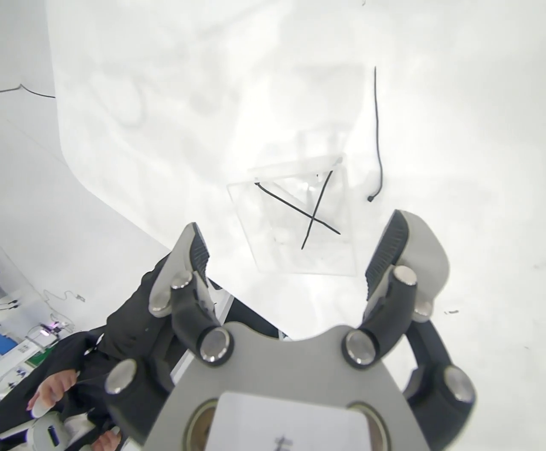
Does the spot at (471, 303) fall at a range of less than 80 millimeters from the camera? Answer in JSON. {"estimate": false}
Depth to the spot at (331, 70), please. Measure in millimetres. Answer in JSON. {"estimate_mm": 132}
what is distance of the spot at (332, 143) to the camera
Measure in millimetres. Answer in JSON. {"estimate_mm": 152}
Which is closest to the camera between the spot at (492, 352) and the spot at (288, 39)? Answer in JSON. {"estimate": "spot at (288, 39)"}
